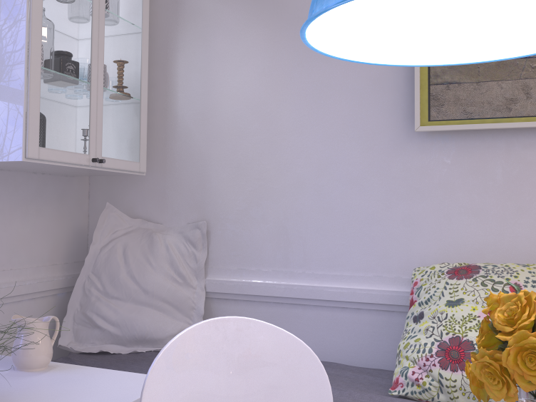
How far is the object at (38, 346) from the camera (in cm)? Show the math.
Edge pixels: (34, 318), (34, 371)
True size ≈ 15.4 cm
Apparent size = 371 - 318 = 53 px
Focal length ≈ 630 px
Distance = focal length * true size / apparent size = 630 * 15.4 / 53 = 183.1 cm
